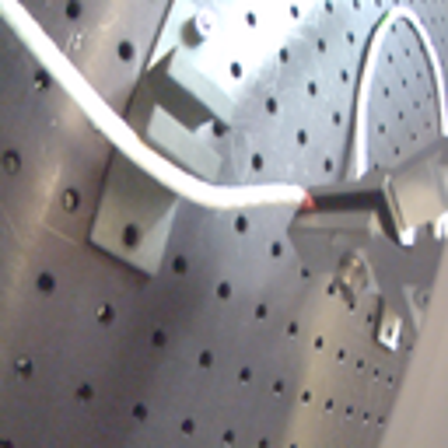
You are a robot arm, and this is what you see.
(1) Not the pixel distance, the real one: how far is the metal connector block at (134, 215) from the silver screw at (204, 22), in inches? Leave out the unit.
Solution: 2.7
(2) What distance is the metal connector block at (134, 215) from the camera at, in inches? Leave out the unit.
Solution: 5.3
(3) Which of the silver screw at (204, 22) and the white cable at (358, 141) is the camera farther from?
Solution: white cable
